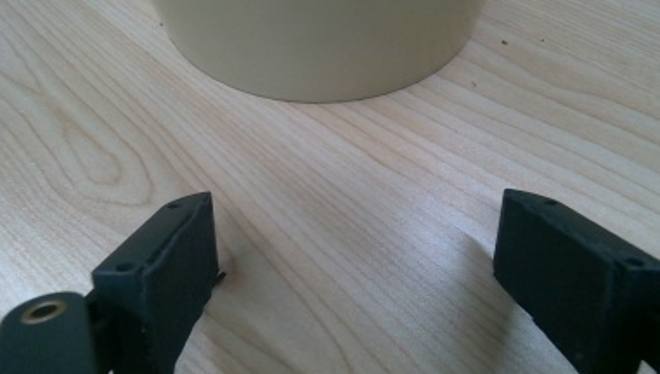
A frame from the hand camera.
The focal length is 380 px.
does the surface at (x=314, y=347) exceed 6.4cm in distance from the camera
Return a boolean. true
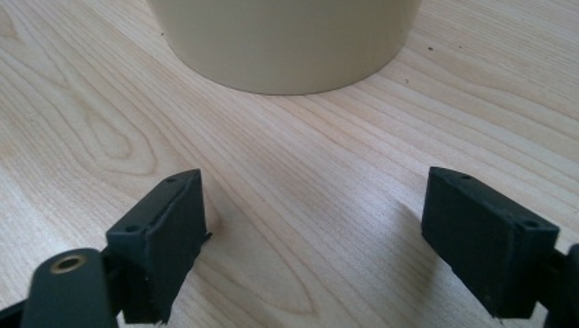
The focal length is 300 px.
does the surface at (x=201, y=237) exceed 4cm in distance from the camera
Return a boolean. true
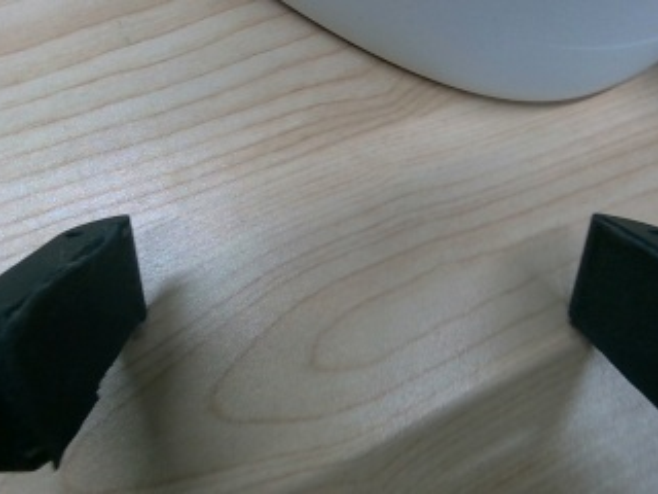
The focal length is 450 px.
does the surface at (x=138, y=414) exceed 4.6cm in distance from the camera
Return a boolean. true
